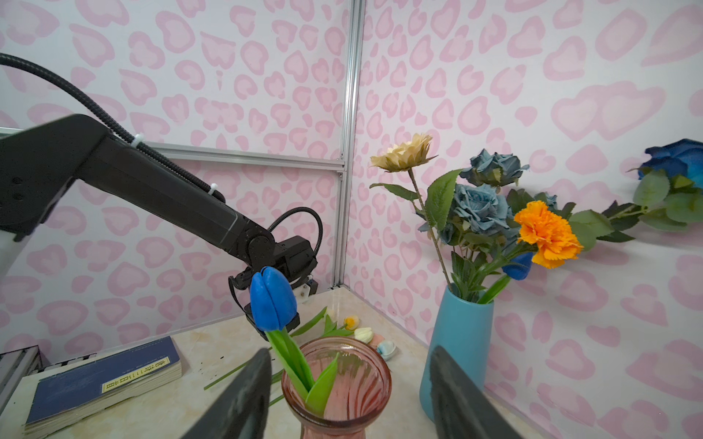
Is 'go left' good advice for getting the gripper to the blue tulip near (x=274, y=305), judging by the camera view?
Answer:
yes
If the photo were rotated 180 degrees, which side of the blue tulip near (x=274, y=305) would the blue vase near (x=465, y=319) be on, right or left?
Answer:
left
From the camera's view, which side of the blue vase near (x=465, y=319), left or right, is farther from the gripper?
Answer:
right
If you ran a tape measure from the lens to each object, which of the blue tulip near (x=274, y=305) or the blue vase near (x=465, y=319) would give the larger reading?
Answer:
the blue vase
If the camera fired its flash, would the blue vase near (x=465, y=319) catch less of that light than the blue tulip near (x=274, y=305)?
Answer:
yes
